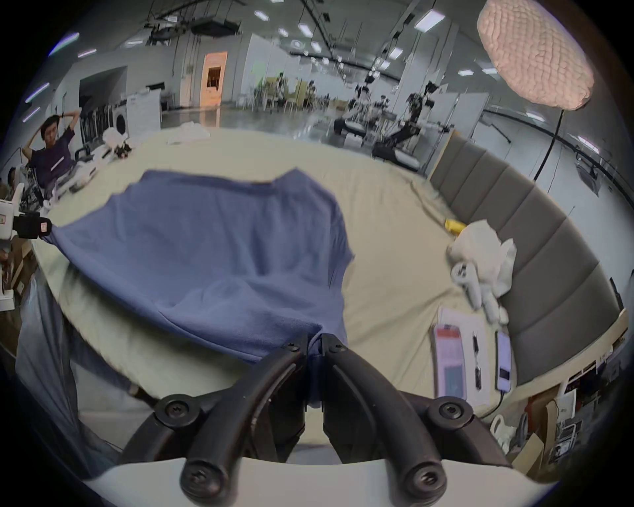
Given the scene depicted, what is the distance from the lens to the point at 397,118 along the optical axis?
2996 millimetres

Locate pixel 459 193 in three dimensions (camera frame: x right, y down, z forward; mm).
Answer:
(648, -274, 663)

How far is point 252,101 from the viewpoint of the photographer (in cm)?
445.5

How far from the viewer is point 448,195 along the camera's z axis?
29.30 inches

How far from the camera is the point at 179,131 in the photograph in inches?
25.41

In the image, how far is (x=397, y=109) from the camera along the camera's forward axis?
154.16 inches

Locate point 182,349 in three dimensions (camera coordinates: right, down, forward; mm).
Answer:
(-176, 125, 183)

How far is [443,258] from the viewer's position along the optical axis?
0.45 m

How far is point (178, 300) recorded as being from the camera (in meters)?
0.21

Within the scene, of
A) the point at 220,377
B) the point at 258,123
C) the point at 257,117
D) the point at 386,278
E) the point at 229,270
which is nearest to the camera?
the point at 220,377

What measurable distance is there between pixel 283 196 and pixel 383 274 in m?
0.29

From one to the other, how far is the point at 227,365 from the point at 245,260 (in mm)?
169

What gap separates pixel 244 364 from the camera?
182 mm

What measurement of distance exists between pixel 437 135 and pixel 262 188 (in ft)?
11.95

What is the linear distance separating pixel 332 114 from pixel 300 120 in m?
2.00

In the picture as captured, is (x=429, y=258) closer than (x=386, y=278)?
No

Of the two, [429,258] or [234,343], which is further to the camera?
[429,258]

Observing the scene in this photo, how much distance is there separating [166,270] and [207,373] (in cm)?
17.8

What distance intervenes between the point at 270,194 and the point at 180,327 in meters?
0.36

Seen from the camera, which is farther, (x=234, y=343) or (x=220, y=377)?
(x=220, y=377)

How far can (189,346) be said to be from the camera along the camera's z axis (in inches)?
7.41

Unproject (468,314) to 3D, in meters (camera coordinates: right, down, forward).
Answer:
(0.349, 0.139, 0.326)

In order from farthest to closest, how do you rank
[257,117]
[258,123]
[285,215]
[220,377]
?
[257,117]
[258,123]
[285,215]
[220,377]
